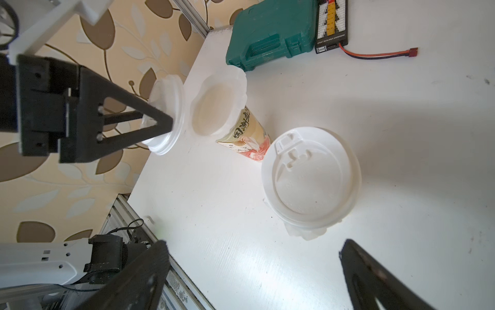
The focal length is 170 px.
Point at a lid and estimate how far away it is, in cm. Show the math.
Position in the image: (310, 167)
Opposite edges: (262, 185), (360, 169)
Size in pixels = √((360 − 262)² + (185 − 169)²) = 99 px
Actual size ≈ 8.2 cm
Depth = focal length × actual size / size in pixels = 170 × 8.2 / 99 = 14.1 cm
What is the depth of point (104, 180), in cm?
64.1
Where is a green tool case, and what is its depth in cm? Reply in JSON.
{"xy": [274, 31], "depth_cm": 43.6}
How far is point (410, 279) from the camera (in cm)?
22.2
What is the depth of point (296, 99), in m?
0.398
